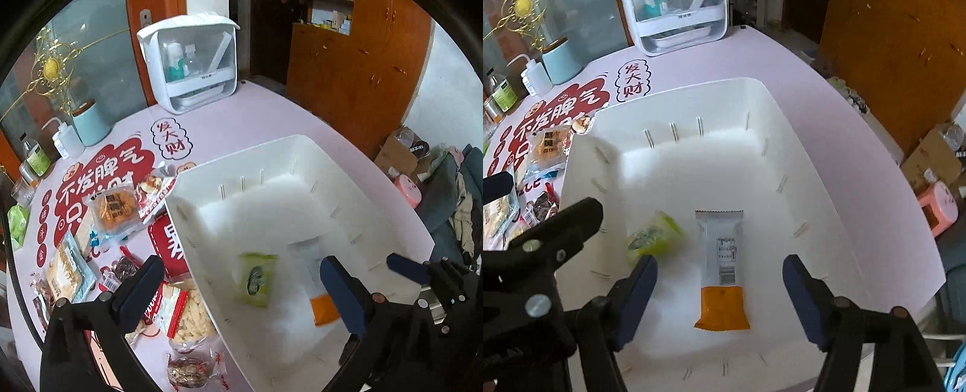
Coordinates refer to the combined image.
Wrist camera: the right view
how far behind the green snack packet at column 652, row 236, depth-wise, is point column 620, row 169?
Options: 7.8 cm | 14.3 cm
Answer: 7.8 cm
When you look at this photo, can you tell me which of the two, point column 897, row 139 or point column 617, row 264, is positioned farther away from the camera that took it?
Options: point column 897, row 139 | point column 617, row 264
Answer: point column 897, row 139
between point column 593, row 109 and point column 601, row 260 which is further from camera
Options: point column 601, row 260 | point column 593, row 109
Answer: point column 593, row 109
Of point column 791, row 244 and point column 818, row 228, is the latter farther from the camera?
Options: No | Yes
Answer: No
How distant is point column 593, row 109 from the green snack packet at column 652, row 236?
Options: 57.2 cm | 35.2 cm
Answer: 35.2 cm
